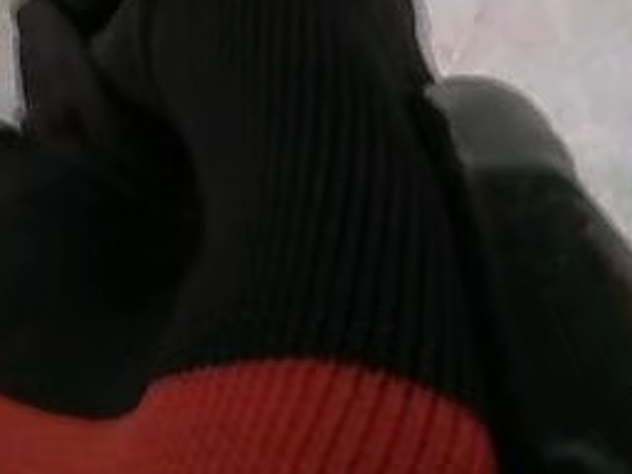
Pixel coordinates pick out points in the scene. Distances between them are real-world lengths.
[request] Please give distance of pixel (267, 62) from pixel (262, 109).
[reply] 0.2 inches
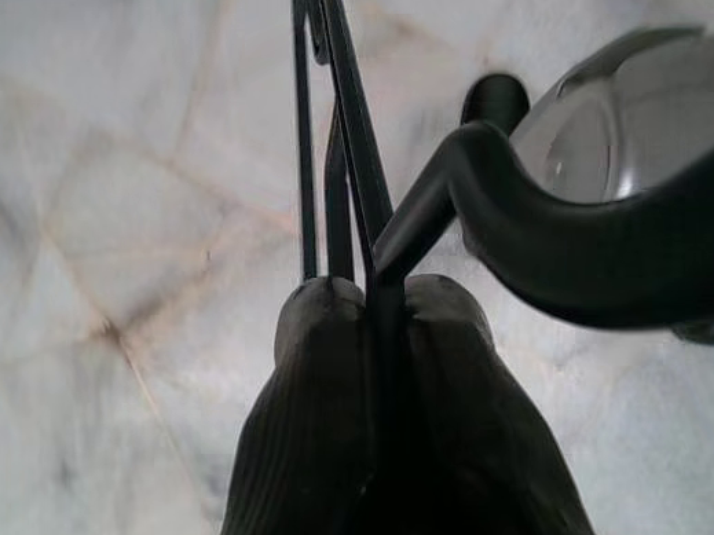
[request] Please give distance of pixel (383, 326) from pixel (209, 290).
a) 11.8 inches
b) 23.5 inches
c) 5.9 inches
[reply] b
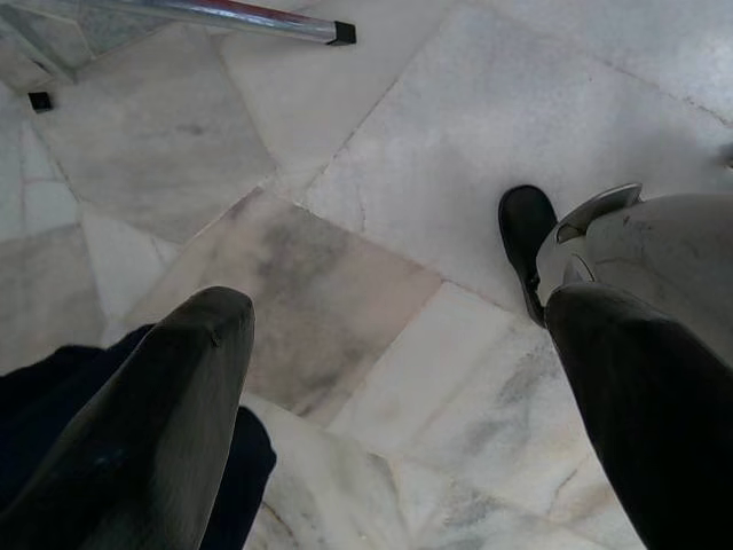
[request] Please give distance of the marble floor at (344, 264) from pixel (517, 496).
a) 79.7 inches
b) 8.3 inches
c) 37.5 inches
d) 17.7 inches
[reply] d
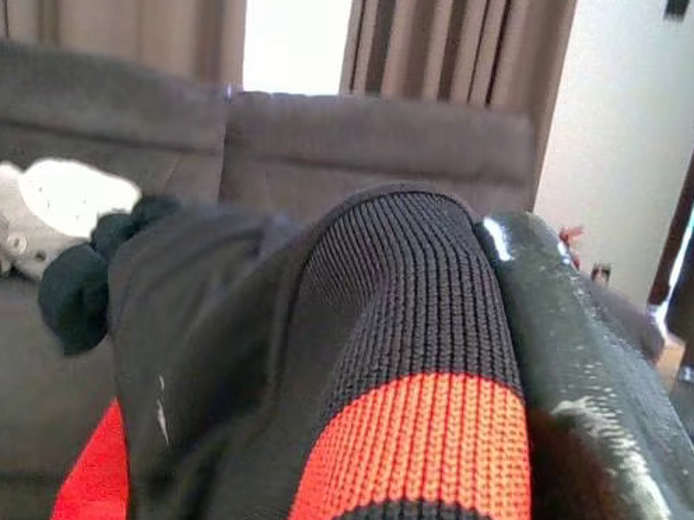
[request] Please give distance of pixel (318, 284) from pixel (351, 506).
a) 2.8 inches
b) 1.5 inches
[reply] b
